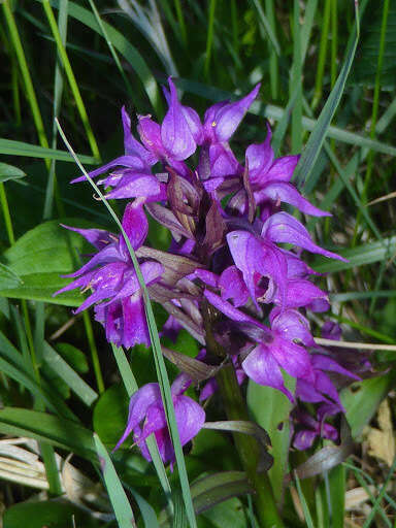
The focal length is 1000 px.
What distance is there between the green stem at pixel x=93, y=352 and the orchid inflorescence at pixel x=211, y=267 in millimetres? A rough figure will do. Leave out the unit. -> 50
How far does the camera sit from the individual orchid floret at pixel x=118, y=279 in millimetres? A rough figure will do. Leave out the unit. -> 152
The orchid inflorescence closer than 300 mm to the lens? Reply YES or NO. -> YES
Tell me the distance between the camera and the magenta petal at pixel x=292, y=234. (in millimetres) A rough figure will do. Leave out the unit. -> 154
Distance from the individual orchid floret at pixel x=118, y=279 to the spot at x=151, y=155 in millimetres? A rough figure will do. Leave out the unit. -> 21
